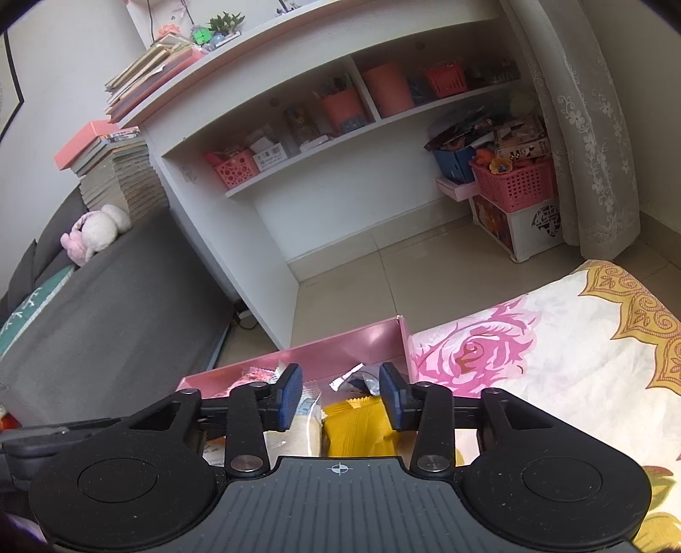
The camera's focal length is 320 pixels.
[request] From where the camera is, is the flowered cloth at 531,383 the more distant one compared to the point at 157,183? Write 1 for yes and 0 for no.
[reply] 0
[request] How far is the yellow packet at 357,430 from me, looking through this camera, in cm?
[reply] 18 centimeters
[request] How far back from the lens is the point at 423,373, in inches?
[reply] 10 inches
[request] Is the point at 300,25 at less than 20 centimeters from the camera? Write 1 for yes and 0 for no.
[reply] 0
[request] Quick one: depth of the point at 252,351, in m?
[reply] 0.96 meters
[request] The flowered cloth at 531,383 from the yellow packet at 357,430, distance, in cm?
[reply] 13 centimeters
